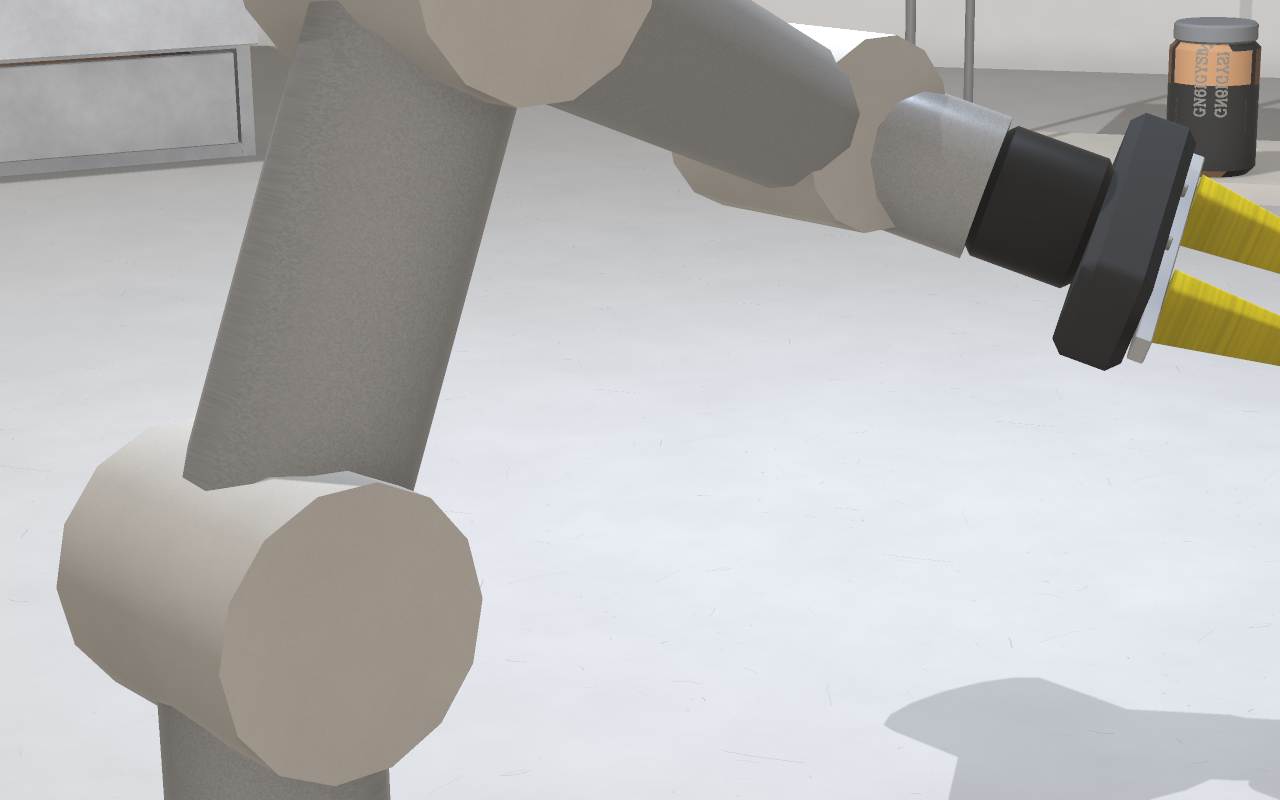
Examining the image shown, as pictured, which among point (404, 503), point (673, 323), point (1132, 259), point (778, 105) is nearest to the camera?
point (404, 503)

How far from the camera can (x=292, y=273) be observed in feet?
1.832

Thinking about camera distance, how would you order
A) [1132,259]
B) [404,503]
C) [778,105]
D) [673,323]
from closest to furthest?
[404,503], [778,105], [1132,259], [673,323]

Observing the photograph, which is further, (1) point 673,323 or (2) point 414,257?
(1) point 673,323

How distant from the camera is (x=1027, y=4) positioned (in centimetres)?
272.3

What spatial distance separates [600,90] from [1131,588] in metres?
0.506

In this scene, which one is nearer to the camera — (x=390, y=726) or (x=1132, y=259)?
(x=390, y=726)

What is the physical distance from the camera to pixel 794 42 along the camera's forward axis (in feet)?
2.599

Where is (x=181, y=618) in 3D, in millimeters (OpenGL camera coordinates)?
(-102, -49, -547)

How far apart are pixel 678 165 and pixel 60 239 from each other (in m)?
1.061

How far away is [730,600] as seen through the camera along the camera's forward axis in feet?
3.507

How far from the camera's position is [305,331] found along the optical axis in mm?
557

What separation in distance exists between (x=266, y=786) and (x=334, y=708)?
0.094 ft

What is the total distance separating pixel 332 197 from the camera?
556 millimetres

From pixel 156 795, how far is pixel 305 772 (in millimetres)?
344

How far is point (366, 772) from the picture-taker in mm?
566

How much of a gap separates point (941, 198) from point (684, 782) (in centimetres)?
22.8

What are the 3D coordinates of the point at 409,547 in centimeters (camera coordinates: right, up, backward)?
(-5.3, -3.4, -56.1)

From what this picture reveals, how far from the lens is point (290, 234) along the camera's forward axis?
559 mm

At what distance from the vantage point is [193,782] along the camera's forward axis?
0.574 m

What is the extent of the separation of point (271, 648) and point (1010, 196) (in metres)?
0.411

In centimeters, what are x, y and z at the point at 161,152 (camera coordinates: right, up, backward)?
(-43.0, 22.3, -220.9)
